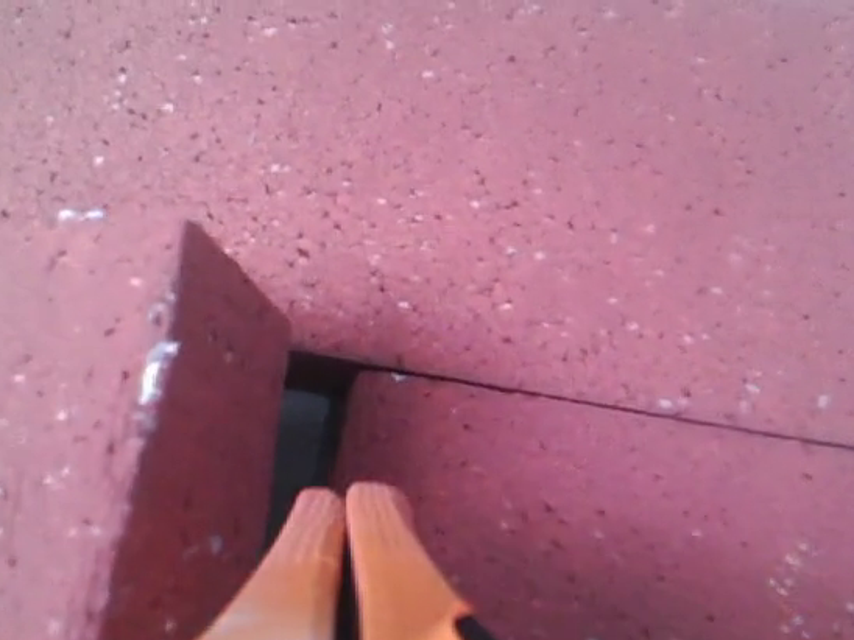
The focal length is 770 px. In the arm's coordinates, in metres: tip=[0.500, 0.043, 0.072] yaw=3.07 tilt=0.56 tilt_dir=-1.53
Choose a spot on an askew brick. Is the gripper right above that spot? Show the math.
Askew brick: pixel (59, 520)
Going straight down, the gripper lands at: (362, 530)
Error right in the image: about -0.038 m
Error up in the image: about 0.004 m
Image right, in the arm's axes = (cos(yaw), sin(yaw)) = (cos(3.07), sin(3.07)) = (-0.997, 0.072)
Image up, in the arm's axes = (-sin(yaw), cos(yaw)) = (-0.072, -0.997)
Move = error right * image right + error up * image up = -0.038 * (-0.997, 0.072) + 0.004 * (-0.072, -0.997) = (0.038, -0.007) m
Goal = tip + move = (0.500, 0.043) + (0.038, -0.007) = (0.538, 0.036) m
Length of the move = sqrt(0.038^2 + (-0.007)^2) = 0.039 m
Lined up (within 0.02 m)? 0.039 >= 0.02, so no
